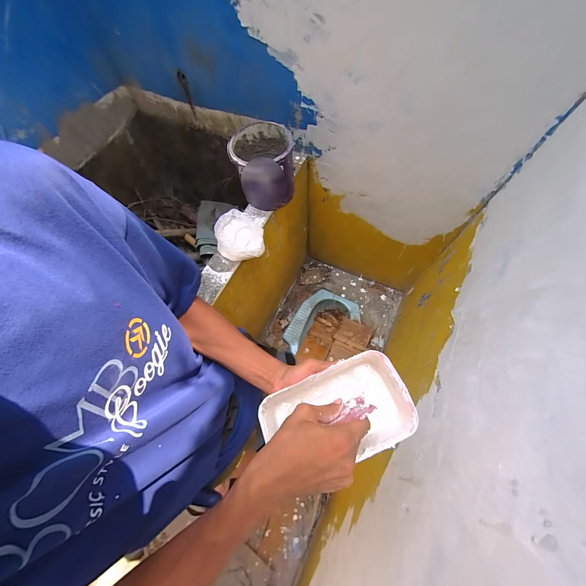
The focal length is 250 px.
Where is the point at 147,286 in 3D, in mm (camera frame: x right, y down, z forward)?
(-161, -7, 278)

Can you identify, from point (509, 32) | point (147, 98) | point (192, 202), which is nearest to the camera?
point (509, 32)

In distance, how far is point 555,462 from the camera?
0.911 feet

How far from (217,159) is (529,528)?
4.384ft

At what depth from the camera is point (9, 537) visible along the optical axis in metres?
0.158

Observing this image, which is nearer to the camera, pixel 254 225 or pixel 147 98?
pixel 254 225

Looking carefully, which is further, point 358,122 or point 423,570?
point 358,122

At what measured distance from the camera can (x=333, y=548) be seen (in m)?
0.801

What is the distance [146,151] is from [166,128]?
171 millimetres

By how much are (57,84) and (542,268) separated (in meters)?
1.442

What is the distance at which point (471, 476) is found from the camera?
383 mm

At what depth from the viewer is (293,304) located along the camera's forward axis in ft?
4.725

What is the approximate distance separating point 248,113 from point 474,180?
2.529ft

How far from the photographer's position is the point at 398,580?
17.09 inches

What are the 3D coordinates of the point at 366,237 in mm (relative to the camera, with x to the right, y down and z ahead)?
(339, -259, 1167)

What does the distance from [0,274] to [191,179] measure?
50.09 inches

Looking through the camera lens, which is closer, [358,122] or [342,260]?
[358,122]

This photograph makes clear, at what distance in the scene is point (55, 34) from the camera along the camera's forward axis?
776mm

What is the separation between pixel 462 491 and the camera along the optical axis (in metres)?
0.388

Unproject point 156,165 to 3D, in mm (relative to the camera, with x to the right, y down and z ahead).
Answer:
(-666, -622, 1231)

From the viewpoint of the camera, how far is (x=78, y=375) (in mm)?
195

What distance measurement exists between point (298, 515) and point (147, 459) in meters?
1.198

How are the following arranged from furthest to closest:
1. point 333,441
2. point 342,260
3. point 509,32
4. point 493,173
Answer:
1. point 342,260
2. point 493,173
3. point 509,32
4. point 333,441
